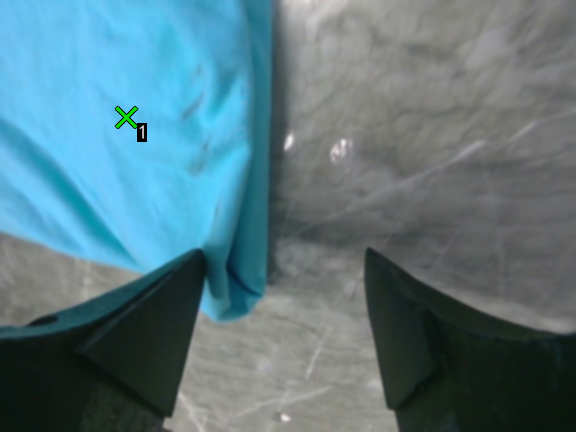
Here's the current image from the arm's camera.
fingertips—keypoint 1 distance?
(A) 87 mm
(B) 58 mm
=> A
